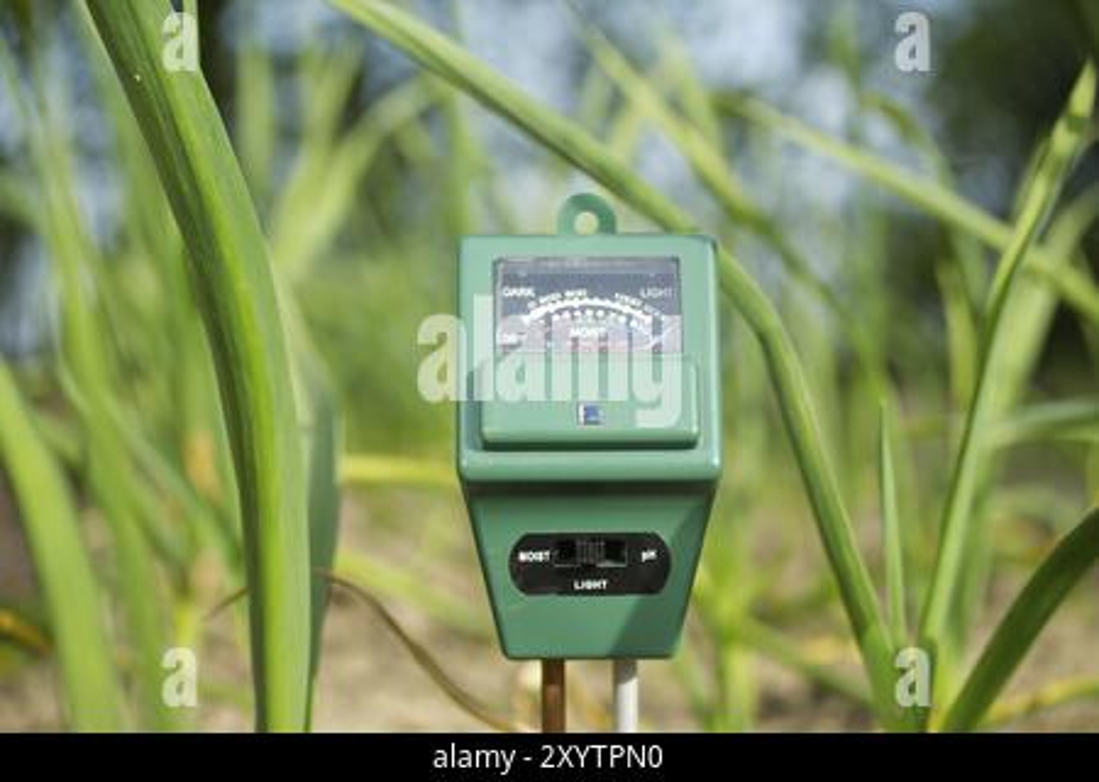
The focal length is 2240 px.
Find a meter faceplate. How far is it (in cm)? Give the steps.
Position in the image: (587, 306)
Edge pixels: (496, 304), (680, 306)
Size in pixels = √((680 − 496)² + (306 − 304)²) = 184 px
Real size ≈ 4.4 cm
Distance from the camera = focal length × real size ÷ size in pixels = 2240 × 4.4 ÷ 184 = 53.6 cm
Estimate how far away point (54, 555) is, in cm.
58.7
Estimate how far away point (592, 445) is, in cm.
52.7
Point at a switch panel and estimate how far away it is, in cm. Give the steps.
Position in the image: (589, 563)
Edge pixels: (509, 565), (670, 563)
Size in pixels = √((670 − 509)² + (565 − 563)²) = 161 px
Real size ≈ 3.9 cm
Distance from the camera = focal length × real size ÷ size in pixels = 2240 × 3.9 ÷ 161 = 54.3 cm
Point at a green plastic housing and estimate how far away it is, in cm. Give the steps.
Position in the image: (589, 463)
Edge pixels: (580, 653), (599, 233)
Size in pixels = √((599 − 580)² + (653 − 233)²) = 420 px
Real size ≈ 10.0 cm
Distance from the camera = focal length × real size ÷ size in pixels = 2240 × 10.0 ÷ 420 = 53.3 cm
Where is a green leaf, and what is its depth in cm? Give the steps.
Position in the image: (892, 529)
Edge pixels: (882, 404), (899, 643)
Size in pixels = √((899 − 882)² + (643 − 404)²) = 240 px
Real size ≈ 6.3 cm
Distance from the camera = focal length × real size ÷ size in pixels = 2240 × 6.3 ÷ 240 = 58.8 cm
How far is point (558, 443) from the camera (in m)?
0.526
